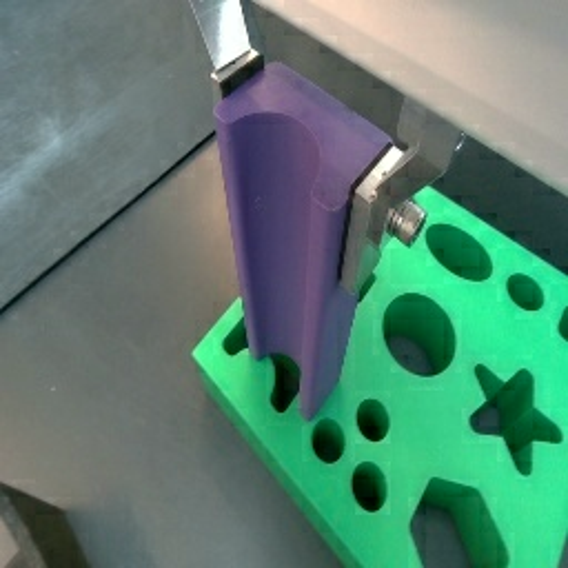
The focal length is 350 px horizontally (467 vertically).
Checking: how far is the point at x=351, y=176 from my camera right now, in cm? 10.9 centimetres from the camera.
